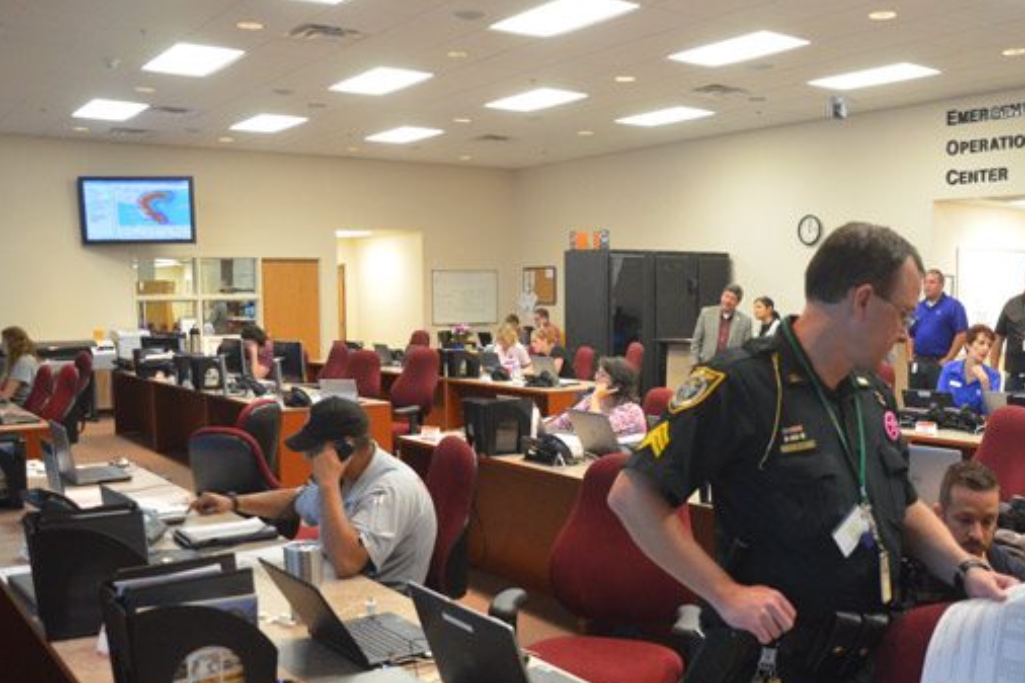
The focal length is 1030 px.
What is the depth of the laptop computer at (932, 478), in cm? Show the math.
Opposite edges: (934, 446), (934, 505)
Real span ≈ 23.8 cm
Span in the image = 505 − 446 = 59 px
Depth = focal length × real span ÷ span in the image = 1030 × 23.8 ÷ 59 = 415.5 cm
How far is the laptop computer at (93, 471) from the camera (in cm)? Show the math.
Opposite edges: (48, 428), (132, 475)
Real span ≈ 41.0 cm
Span in the image = √((132 − 48)² + (475 − 428)²) = 96 px
Depth = focal length × real span ÷ span in the image = 1030 × 41.0 ÷ 96 = 439.9 cm
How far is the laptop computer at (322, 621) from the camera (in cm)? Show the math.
Opposite edges: (270, 580), (427, 645)
Real span ≈ 39.7 cm
Span in the image = √((427 − 270)² + (645 − 580)²) = 170 px
Depth = focal length × real span ÷ span in the image = 1030 × 39.7 ÷ 170 = 240.5 cm
